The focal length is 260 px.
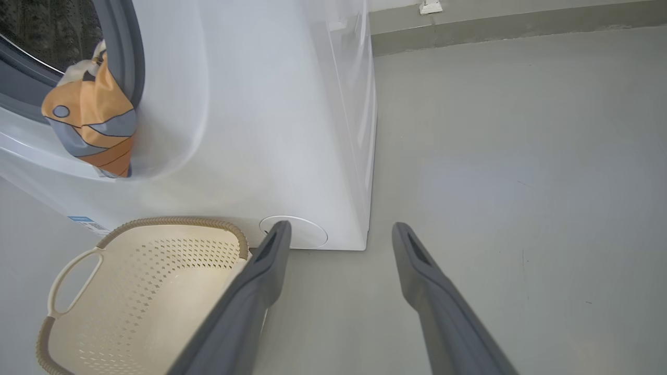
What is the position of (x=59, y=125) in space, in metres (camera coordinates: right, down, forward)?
(-0.261, -0.058, 0.228)

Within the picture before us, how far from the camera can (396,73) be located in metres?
0.745

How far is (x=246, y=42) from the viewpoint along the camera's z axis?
0.559 feet

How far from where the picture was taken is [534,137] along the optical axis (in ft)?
1.619

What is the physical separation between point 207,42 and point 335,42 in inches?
4.17

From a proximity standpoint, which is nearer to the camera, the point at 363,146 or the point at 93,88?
the point at 93,88

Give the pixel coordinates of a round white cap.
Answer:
(296, 233)

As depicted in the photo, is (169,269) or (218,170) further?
(169,269)

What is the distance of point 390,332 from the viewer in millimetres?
347

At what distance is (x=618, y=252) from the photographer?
33.7cm

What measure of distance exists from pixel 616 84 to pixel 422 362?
0.717 m

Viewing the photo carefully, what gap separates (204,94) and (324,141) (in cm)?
11.1

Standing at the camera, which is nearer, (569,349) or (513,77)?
(569,349)

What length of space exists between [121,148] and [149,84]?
87 mm

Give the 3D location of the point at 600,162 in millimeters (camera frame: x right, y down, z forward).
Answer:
(469, -44, 427)

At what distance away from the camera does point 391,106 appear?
652mm

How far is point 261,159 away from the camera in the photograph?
0.263 metres

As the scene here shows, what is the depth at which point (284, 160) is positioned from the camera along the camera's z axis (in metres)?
0.260
